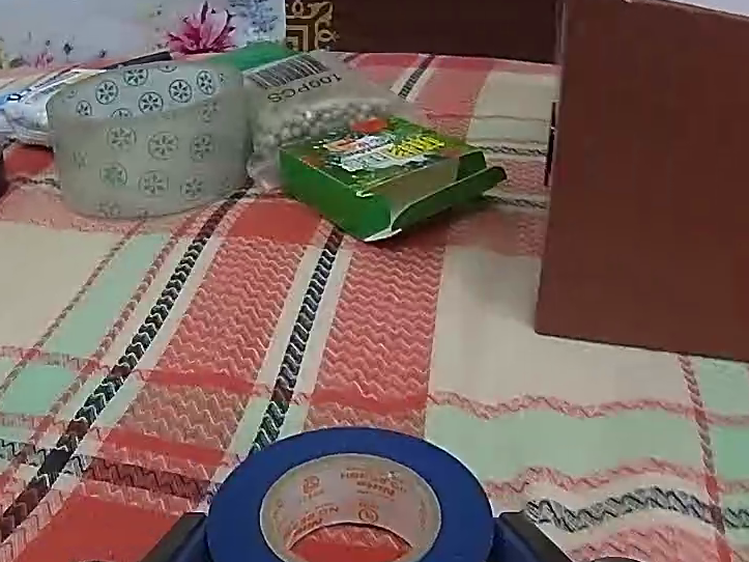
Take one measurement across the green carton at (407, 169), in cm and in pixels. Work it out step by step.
True size ≈ 7.0 cm
Edge pixels: (304, 202), (477, 148)
Apparent size = √((477 − 304)² + (202 − 148)²) = 181 px
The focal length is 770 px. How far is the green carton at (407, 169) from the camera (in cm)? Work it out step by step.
Distance from the camera = focal length × true size / apparent size = 770 × 7.0 / 181 = 29.8 cm
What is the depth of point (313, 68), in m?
0.346
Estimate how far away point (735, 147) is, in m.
0.177
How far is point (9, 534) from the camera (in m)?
0.162
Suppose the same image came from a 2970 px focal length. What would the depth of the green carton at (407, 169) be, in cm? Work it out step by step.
Distance from the camera = focal length × true size / apparent size = 2970 × 7.0 / 181 = 114.9 cm
